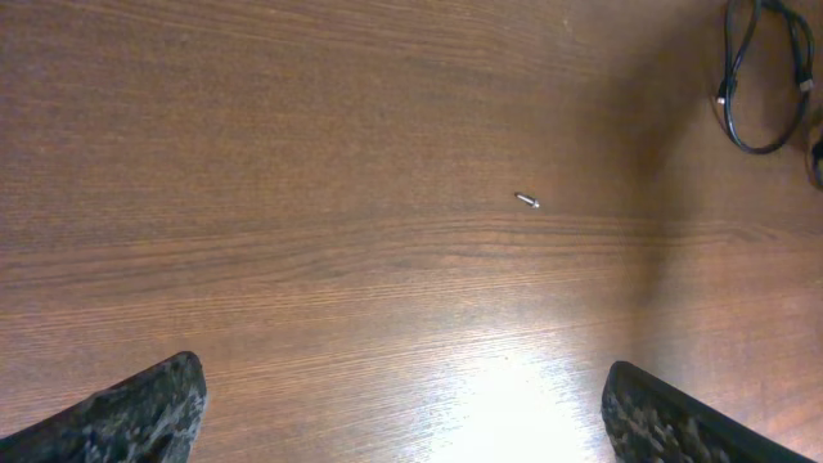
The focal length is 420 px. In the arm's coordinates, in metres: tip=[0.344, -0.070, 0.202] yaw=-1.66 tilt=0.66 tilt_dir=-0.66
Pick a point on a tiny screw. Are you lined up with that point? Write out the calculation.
Tiny screw: at (524, 198)
Going straight down, the gripper lands at: (293, 303)
Offset right in the image ≈ 0.198 m
Offset up in the image ≈ 0.088 m
Image right, in the arm's axes = (cos(yaw), sin(yaw)) = (cos(-1.66), sin(-1.66)) = (-0.089, -0.996)
Image up, in the arm's axes = (-sin(yaw), cos(yaw)) = (0.996, -0.089)
Move = offset right × image right + offset up × image up = 0.198 × (-0.089, -0.996) + 0.088 × (0.996, -0.089) = (0.070, -0.205) m
New position = tip + move = (0.344, -0.070) + (0.070, -0.205) = (0.414, -0.275) m
Distance to move = √(0.070² + (-0.205)²) = 0.217 m
Lined up (within 0.02 m)? 0.217 ≥ 0.02, so no
